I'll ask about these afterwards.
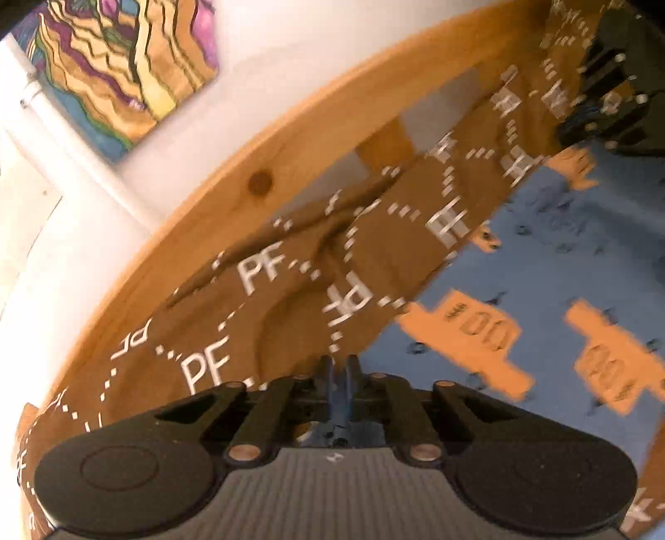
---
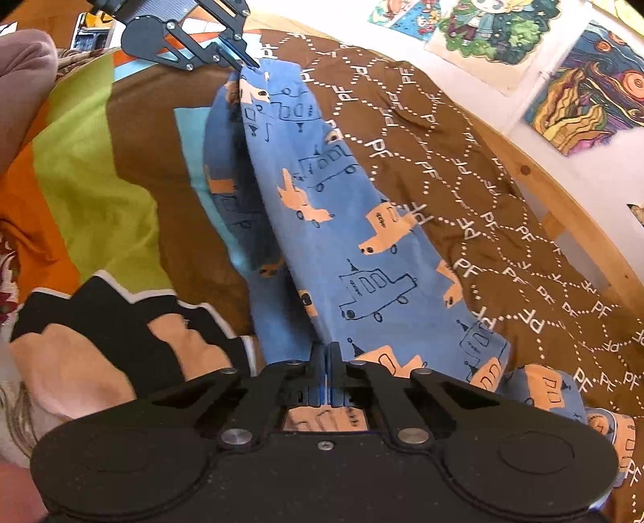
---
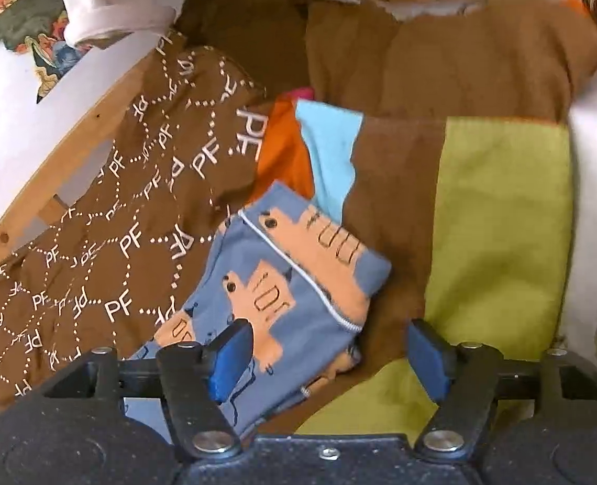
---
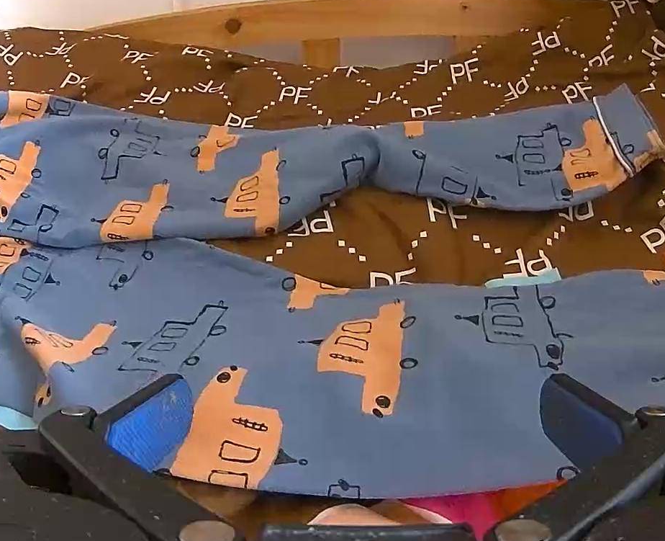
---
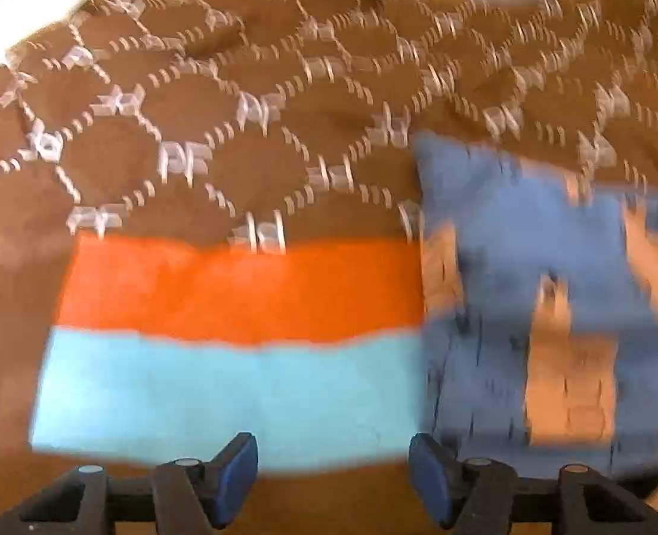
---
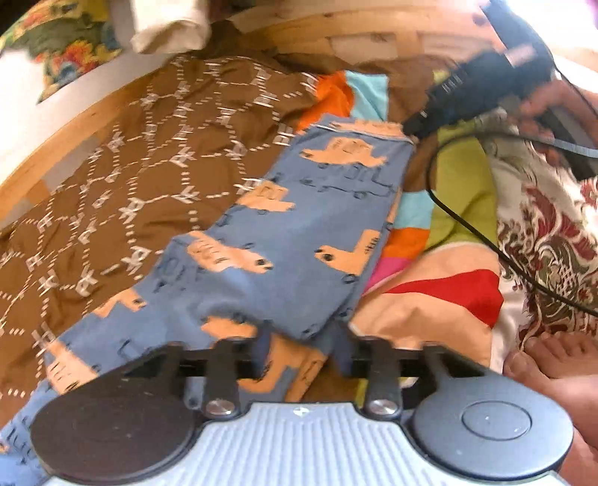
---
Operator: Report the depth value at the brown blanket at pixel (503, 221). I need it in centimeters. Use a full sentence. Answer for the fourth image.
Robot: The distance from the camera to the brown blanket at pixel (503, 221) is 28.9 centimeters.
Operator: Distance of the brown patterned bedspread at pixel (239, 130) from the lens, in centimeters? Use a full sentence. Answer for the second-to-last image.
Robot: The camera is separated from the brown patterned bedspread at pixel (239, 130) by 29.8 centimeters.
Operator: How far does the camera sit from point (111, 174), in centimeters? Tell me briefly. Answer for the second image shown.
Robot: The camera depth at point (111, 174) is 19.1 centimeters.
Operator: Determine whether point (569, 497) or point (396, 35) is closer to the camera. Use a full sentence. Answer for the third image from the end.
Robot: Of point (396, 35) and point (569, 497), the one nearer the lens is point (569, 497).
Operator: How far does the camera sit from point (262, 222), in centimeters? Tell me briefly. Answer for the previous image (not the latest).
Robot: Point (262, 222) appears at a camera distance of 26.8 centimeters.
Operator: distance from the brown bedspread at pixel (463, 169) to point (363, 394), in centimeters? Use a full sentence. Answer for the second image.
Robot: As the crow flies, the brown bedspread at pixel (463, 169) to point (363, 394) is 45.9 centimeters.
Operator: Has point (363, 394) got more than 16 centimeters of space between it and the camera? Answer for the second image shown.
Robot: No
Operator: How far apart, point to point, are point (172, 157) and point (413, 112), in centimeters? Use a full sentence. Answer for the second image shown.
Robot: Measured in 3D, the distance from point (172, 157) to point (413, 112) is 38.4 centimeters.
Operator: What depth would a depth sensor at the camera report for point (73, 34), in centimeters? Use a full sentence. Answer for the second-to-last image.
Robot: The estimated depth of point (73, 34) from the camera is 30.5 centimeters.
